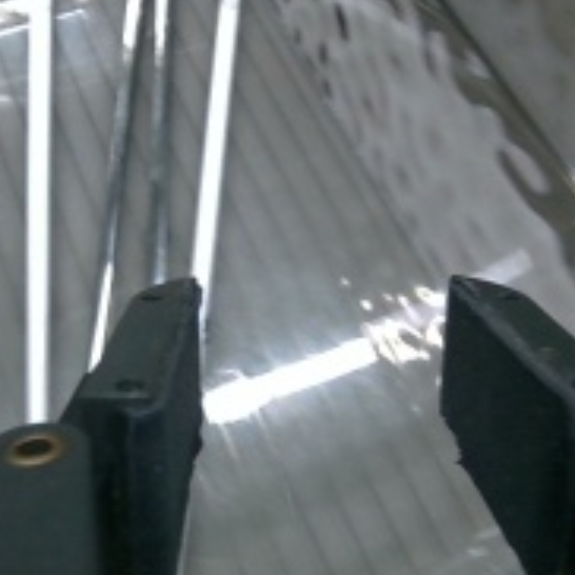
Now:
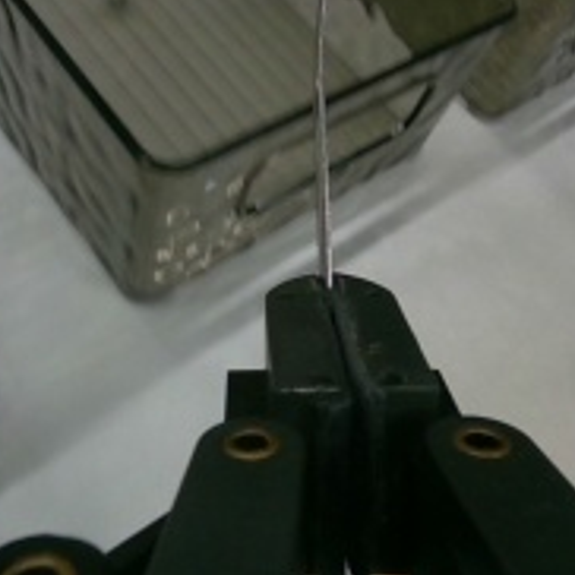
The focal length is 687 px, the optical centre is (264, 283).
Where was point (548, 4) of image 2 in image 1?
out of view
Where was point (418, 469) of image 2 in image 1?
on the gripper
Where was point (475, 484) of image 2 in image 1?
on the gripper
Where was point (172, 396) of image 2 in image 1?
out of view
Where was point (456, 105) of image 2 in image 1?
out of view
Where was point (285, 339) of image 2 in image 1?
on the gripper
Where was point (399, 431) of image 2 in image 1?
on the gripper
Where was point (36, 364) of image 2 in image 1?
out of view
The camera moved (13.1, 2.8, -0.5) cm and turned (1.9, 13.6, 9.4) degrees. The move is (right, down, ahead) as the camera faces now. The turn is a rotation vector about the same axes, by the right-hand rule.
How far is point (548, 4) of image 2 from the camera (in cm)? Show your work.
Match in image 1: out of view, so can't triangulate
Depth ≈ 26.5 cm
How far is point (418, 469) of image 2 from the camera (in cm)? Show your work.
Match in image 1: it moves with the camera, so can't triangulate
Depth ≈ 7.3 cm
